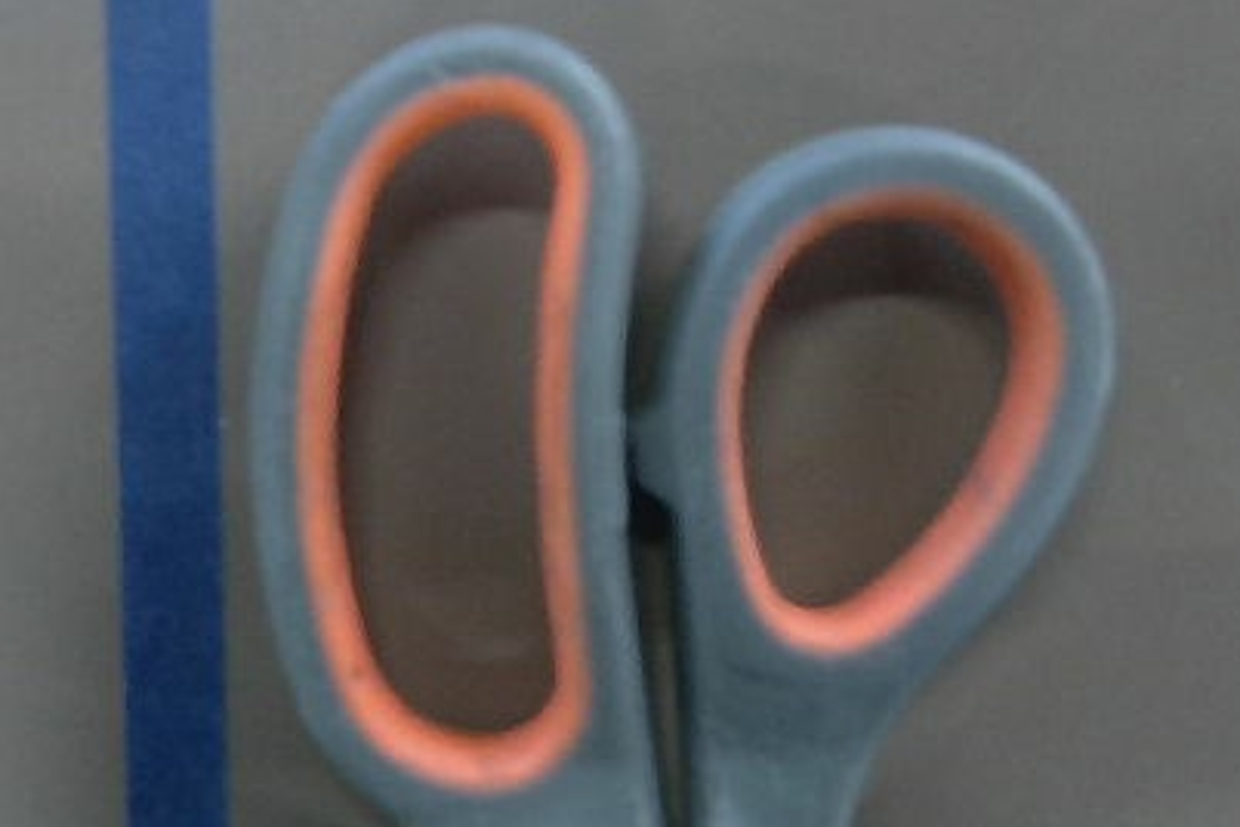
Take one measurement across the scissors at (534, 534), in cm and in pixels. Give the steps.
Real span ≈ 6.9 cm
Endpoints: (250, 414), (912, 693)
Span in pixels = √((912 − 250)² + (693 − 414)²) = 718 px
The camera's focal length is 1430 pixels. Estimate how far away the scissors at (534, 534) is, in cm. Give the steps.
Distance = focal length × real span ÷ span in pixels = 1430 × 6.9 ÷ 718 = 13.7 cm
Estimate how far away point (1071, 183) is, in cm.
14.1
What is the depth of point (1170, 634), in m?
0.144
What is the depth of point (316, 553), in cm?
13.9
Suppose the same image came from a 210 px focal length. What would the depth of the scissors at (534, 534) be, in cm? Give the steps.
Distance = focal length × real span ÷ span in pixels = 210 × 6.9 ÷ 718 = 2.0 cm
